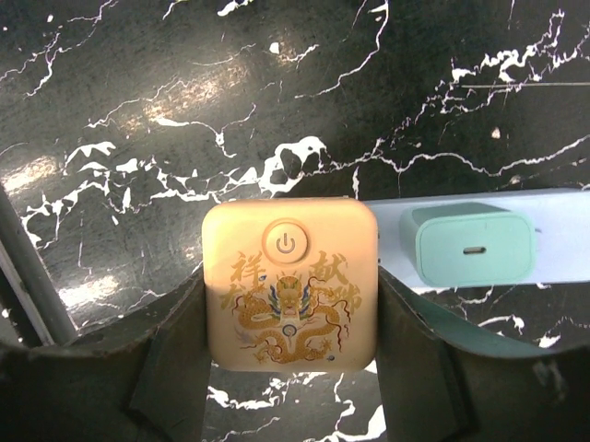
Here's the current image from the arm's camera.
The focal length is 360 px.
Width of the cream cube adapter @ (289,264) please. 5.5 cm.
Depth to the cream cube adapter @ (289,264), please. 11.2 cm.
